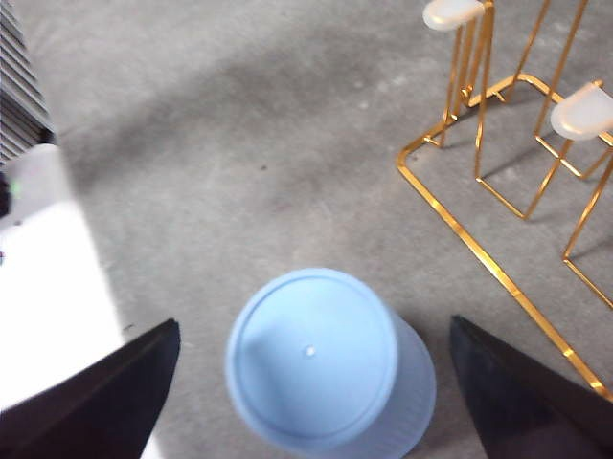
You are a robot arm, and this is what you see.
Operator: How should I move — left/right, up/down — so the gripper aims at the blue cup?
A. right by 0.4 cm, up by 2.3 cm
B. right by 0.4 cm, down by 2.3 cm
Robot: B.
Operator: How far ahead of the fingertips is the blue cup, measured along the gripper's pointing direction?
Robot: 0.7 cm.
